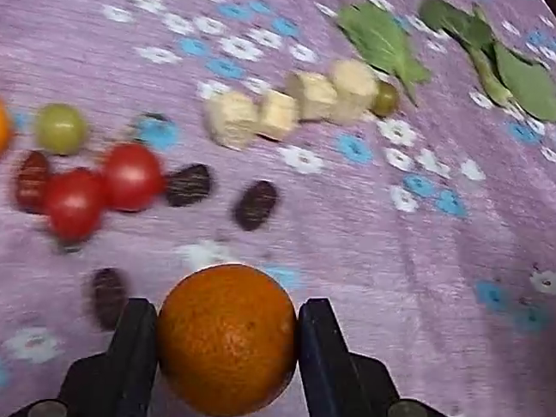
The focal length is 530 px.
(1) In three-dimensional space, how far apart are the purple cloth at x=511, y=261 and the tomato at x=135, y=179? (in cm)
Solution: Around 24.2 centimeters.
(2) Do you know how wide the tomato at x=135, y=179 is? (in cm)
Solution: Probably around 2.6 centimeters.
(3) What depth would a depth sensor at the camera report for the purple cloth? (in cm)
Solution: About 30.5 centimeters.
